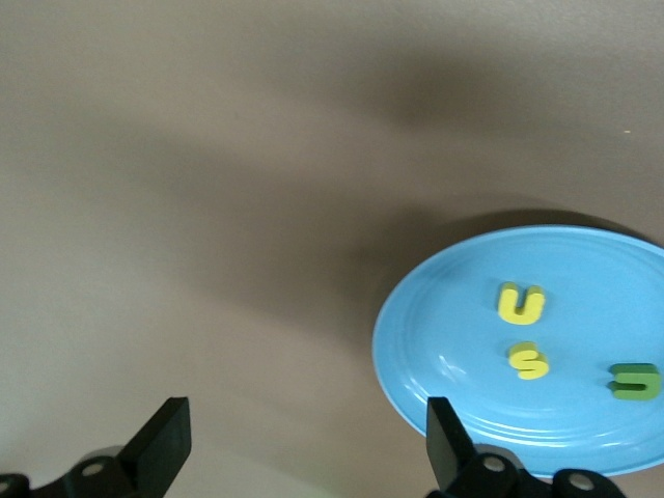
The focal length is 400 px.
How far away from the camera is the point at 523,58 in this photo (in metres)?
0.180

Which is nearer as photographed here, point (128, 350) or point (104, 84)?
point (104, 84)

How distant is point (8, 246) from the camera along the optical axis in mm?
357

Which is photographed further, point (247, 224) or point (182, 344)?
point (182, 344)

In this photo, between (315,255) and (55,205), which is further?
(55,205)

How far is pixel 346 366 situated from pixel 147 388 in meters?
0.229

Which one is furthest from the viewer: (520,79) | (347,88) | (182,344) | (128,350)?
(128,350)

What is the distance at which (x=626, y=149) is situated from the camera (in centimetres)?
18.7

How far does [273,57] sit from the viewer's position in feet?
0.692

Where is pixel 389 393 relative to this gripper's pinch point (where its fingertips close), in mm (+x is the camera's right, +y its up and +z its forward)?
(48, -35, 114)

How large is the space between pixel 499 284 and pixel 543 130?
89mm

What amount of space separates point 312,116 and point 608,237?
0.522ft

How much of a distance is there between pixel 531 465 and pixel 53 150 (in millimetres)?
409

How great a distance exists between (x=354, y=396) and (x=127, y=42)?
292 millimetres

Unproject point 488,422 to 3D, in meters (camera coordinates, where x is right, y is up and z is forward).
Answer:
(0.110, -0.122, 0.288)

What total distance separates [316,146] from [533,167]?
0.115 meters

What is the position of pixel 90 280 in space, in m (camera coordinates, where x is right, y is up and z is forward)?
(-0.213, -0.024, 0.348)

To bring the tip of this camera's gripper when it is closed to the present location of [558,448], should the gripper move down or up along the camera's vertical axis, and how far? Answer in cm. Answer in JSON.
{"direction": "down", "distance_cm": 7.3}

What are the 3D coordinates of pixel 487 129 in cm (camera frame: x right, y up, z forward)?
(7.6, 6.2, 20.0)

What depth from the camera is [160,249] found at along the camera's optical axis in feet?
1.002

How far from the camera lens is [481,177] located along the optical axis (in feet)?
0.696

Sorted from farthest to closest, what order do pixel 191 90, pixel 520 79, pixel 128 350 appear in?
pixel 128 350 → pixel 191 90 → pixel 520 79

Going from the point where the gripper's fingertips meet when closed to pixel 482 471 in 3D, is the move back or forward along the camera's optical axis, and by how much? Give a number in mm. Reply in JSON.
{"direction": "back", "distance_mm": 63}

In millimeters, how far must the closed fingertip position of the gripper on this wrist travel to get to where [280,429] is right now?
243

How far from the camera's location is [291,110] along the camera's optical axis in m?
0.223

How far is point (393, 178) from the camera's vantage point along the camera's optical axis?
0.226 m

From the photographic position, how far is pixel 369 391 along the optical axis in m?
0.319
